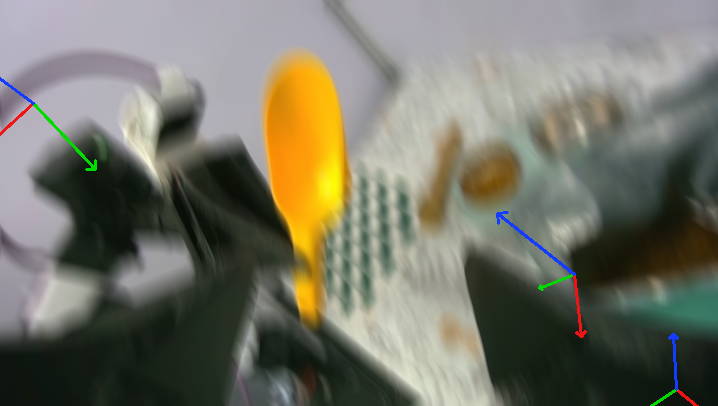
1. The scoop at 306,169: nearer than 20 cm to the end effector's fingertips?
yep
